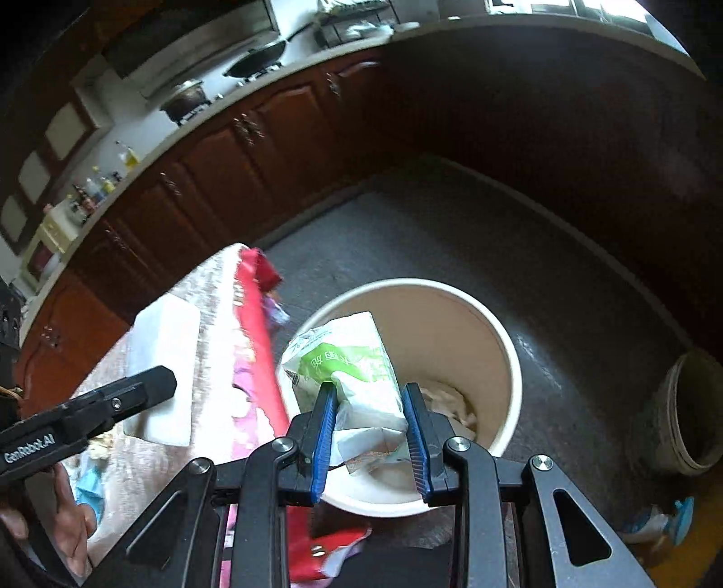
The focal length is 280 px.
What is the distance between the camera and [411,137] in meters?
1.275

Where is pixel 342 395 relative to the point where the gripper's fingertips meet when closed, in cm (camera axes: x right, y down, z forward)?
(-1.0, -0.6, -1.7)

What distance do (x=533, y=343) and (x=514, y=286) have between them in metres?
0.215

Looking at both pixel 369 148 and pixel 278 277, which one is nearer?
pixel 278 277

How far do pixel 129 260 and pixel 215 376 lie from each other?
4.382ft

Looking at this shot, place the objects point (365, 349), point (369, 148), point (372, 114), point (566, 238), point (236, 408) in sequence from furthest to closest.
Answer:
point (369, 148) > point (372, 114) > point (566, 238) > point (236, 408) > point (365, 349)

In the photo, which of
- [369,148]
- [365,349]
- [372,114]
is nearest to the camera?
[365,349]

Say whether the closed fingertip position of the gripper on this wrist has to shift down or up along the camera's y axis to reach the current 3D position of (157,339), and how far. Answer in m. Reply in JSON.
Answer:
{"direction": "up", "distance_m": 0.026}

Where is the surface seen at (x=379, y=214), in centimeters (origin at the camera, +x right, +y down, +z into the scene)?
(7.6, -50.2, 125.0)

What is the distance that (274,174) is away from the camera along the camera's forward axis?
113.1cm

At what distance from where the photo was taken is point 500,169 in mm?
977

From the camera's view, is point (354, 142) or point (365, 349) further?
point (354, 142)

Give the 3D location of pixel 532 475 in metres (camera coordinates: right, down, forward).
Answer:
(0.048, 0.043, 0.059)

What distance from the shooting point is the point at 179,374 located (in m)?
0.135

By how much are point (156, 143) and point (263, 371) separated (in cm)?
170.5

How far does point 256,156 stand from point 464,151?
963mm

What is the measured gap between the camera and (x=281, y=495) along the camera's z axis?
0.207ft

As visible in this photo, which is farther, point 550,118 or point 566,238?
point 566,238

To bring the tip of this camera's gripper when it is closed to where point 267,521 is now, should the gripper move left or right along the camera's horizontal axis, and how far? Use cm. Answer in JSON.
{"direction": "left", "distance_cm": 2.3}

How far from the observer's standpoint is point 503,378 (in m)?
0.273

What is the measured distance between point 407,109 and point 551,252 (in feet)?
3.320

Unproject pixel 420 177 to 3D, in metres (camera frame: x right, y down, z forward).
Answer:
(0.303, -0.755, 1.321)

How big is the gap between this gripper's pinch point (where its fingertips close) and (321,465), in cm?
5.3

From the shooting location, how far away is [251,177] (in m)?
1.083

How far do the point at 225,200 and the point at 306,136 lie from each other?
476mm

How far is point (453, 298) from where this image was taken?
12.12 inches

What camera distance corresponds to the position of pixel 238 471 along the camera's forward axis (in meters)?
0.070
